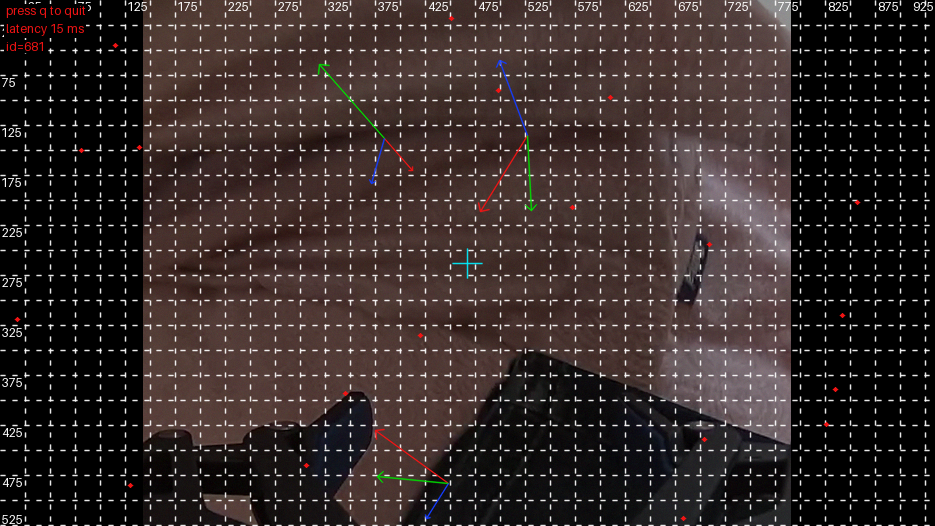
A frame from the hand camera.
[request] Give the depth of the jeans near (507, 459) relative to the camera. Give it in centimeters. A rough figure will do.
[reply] Around 14 centimeters.
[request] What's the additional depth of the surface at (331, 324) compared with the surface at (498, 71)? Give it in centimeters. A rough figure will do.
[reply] Around 5 centimeters.
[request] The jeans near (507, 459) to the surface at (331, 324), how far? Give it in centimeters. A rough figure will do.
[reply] Around 9 centimeters.
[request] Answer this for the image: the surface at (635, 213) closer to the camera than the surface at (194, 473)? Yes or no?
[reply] No.
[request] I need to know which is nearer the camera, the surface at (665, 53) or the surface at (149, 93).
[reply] The surface at (665, 53).
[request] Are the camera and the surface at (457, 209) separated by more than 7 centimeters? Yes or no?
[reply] Yes.
